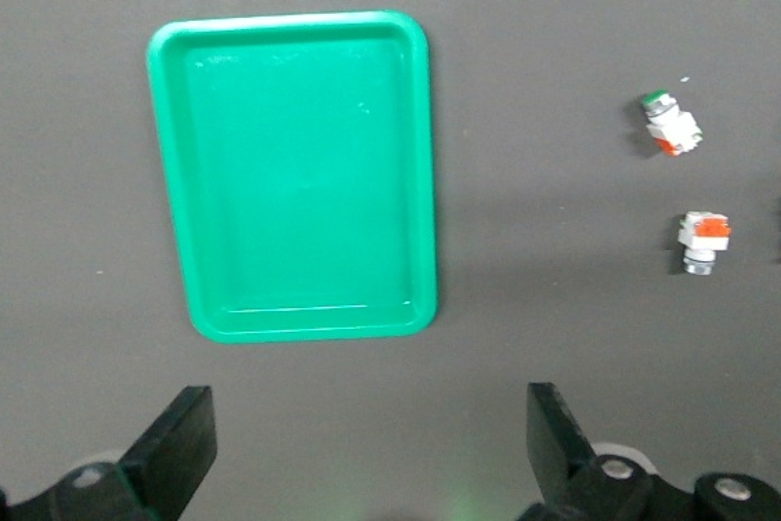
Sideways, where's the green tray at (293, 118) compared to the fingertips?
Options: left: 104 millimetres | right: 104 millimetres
left: 104 millimetres
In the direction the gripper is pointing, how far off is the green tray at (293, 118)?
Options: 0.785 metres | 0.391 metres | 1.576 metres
0.391 metres
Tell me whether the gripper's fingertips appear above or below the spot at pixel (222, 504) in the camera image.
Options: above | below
above
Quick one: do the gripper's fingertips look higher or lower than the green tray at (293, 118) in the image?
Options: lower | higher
lower
